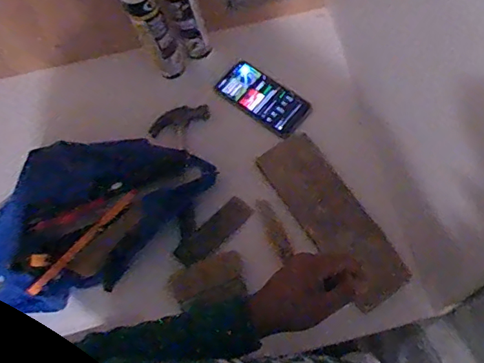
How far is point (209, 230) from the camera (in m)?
0.765
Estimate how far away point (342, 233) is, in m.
0.767
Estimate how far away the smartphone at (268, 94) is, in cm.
86.5
